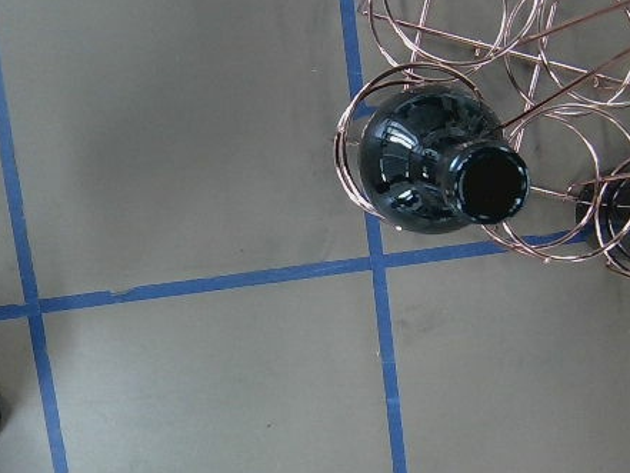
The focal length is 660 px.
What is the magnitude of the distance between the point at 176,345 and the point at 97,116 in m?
0.17

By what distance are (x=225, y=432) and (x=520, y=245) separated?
25.1 centimetres

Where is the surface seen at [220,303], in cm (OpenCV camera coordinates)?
(-6.7, 4.8, 47.3)

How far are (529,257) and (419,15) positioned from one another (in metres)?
0.19

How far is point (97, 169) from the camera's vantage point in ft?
1.52

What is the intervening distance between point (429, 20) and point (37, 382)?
1.232 feet

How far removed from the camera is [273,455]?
483mm

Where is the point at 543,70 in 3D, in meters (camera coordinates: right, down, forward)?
(0.162, -0.117, 0.464)

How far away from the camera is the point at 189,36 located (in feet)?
1.50

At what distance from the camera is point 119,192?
0.47 meters

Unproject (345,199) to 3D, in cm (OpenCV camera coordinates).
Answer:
(2.1, -2.6, 46.9)

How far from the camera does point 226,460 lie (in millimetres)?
483

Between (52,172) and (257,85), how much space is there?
0.15 m

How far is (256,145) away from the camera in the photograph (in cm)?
46.4

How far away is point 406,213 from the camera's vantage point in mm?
309

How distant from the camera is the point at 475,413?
484 millimetres

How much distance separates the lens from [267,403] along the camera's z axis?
48.0 centimetres

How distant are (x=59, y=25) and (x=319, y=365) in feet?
0.97
